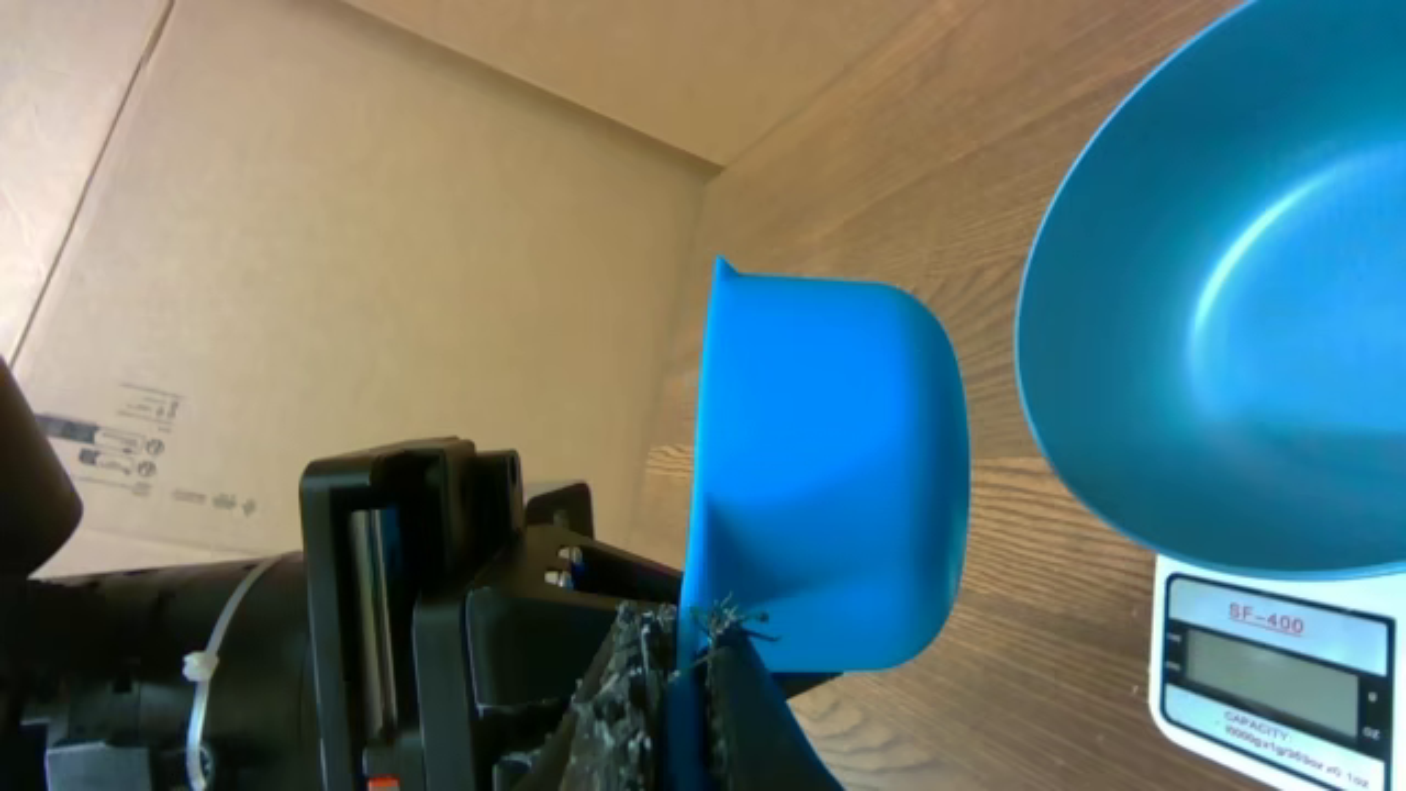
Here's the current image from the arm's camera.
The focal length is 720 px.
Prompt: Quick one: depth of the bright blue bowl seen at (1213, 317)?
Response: Around 26.1cm.

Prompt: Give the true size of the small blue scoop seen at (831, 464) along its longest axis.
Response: Around 6.9cm.

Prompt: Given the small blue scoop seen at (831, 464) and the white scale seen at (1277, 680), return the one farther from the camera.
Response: The white scale.

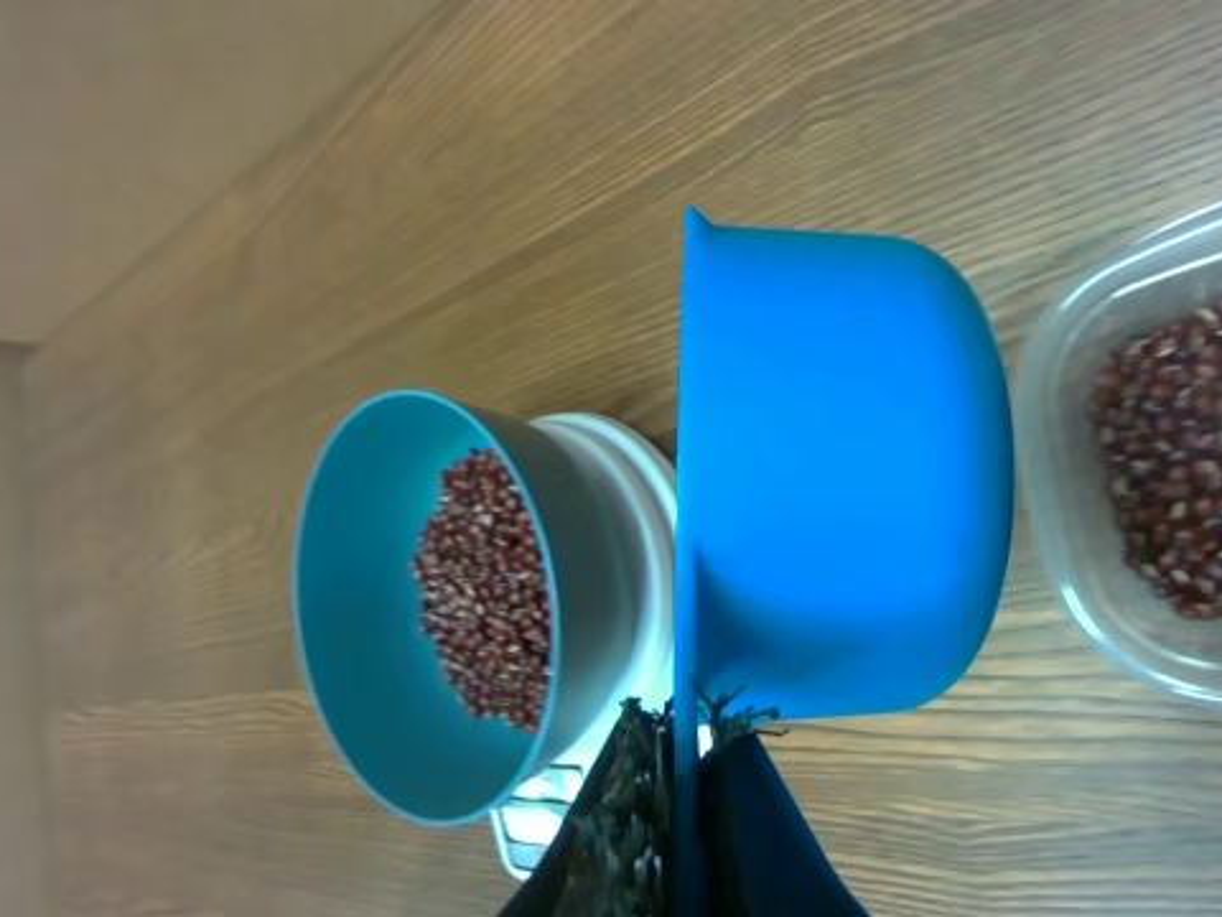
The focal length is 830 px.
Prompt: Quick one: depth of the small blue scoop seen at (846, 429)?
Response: Around 9.8cm.

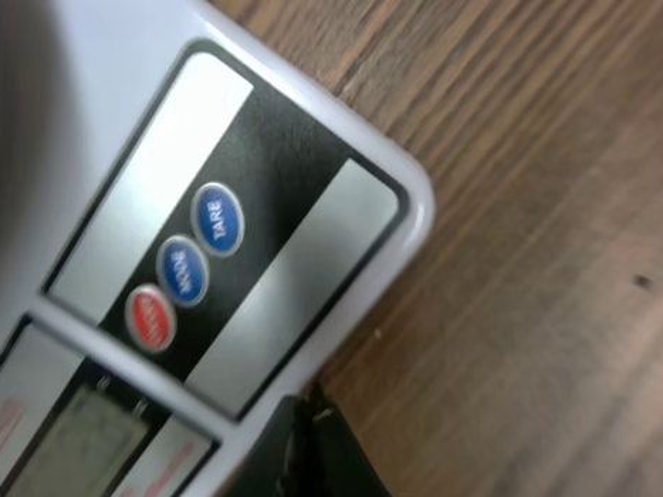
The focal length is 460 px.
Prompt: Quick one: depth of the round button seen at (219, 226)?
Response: Around 10.0cm.

